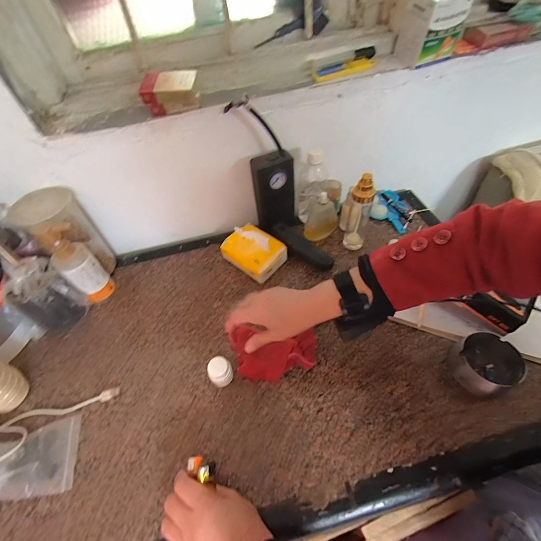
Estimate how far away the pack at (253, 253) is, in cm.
62.1
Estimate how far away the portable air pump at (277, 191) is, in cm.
63.8
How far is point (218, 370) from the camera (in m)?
0.461
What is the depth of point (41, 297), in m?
0.501
